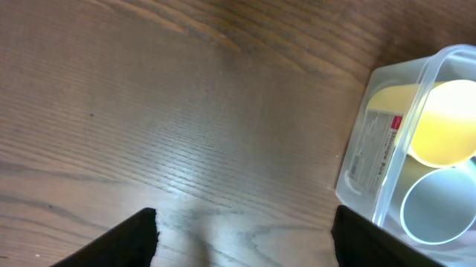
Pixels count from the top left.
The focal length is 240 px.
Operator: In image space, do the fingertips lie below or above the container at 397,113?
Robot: below
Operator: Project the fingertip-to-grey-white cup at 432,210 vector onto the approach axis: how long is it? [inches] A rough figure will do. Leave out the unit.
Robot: 5
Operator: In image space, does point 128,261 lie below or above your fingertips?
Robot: below
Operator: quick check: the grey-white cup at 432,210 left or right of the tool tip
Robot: right
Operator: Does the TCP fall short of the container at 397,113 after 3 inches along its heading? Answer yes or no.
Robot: yes
